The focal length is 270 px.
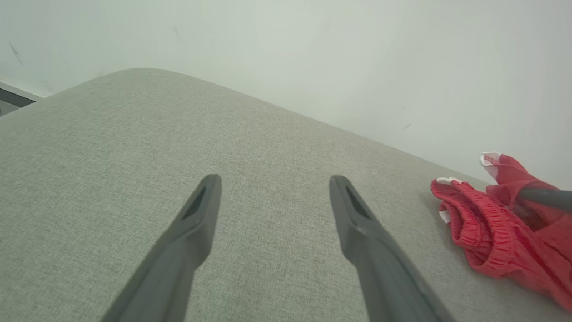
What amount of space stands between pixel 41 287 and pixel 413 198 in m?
0.37

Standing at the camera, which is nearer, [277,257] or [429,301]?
[429,301]

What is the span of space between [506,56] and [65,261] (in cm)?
79.0

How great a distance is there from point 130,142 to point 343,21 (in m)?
0.50

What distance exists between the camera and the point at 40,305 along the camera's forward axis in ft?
0.45

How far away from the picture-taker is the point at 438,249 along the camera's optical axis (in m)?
0.28

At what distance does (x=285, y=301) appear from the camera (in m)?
0.19

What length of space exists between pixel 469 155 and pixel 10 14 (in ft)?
3.93

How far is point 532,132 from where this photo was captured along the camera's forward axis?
2.147 ft

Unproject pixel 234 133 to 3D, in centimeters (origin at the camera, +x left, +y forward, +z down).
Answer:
(6.4, 33.5, -3.5)

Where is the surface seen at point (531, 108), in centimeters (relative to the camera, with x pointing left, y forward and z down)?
(-55.0, 62.8, -11.8)

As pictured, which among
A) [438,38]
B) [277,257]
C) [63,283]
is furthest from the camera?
[438,38]

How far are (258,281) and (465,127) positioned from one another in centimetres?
67.0

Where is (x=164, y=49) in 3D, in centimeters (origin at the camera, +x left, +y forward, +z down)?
(28.6, 62.8, -26.5)

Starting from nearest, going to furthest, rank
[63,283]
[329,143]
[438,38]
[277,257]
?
[63,283] → [277,257] → [329,143] → [438,38]

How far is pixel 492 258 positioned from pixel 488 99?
520 mm

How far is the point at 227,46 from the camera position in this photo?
617 millimetres

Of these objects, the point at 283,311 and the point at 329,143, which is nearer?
the point at 283,311

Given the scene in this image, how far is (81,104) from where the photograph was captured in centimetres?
30.5

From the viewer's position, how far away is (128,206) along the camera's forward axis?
8.04 inches

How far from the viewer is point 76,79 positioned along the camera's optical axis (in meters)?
0.68

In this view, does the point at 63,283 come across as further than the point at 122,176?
No

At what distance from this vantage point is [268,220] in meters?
0.23
